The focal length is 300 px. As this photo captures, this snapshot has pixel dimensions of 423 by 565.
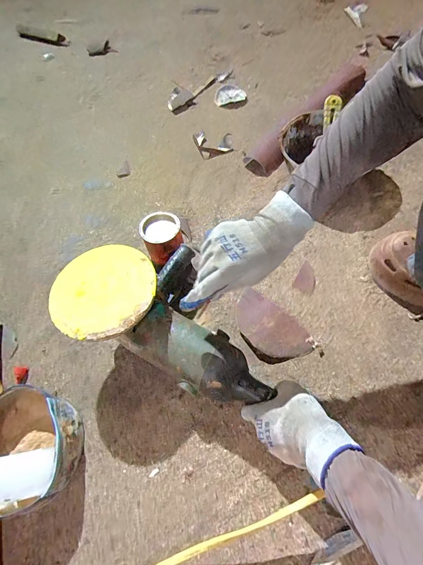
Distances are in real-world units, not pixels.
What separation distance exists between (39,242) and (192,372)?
18.42 inches

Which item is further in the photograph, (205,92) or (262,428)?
(205,92)

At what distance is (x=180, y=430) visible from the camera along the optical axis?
0.44 m

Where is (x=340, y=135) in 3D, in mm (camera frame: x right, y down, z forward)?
(145, -165, 342)

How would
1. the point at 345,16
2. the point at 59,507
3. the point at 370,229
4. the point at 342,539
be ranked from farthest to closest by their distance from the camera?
1. the point at 345,16
2. the point at 370,229
3. the point at 59,507
4. the point at 342,539

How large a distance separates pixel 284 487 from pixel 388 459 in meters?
0.14

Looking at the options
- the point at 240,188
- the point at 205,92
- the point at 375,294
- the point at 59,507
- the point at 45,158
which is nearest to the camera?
the point at 59,507

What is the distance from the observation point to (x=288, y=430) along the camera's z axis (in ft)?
1.15

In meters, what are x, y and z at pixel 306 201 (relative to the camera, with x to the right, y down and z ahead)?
(0.109, -0.092, 0.347)

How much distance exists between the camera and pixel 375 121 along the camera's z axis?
32.8 cm

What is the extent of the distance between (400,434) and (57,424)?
0.47 metres

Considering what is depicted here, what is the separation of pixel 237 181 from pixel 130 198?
25.0cm

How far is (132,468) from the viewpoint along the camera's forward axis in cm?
42.4

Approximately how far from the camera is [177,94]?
900 mm

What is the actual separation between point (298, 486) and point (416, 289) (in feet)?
1.17

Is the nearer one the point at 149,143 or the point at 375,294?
the point at 375,294

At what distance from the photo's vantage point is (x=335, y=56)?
3.202 feet

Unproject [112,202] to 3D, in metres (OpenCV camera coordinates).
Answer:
(-0.227, -0.183, 0.702)

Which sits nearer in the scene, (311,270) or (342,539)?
(342,539)

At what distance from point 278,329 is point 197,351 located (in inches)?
6.20

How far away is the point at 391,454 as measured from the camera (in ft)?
1.35

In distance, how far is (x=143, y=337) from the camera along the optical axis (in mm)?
434

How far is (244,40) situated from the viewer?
1061 mm
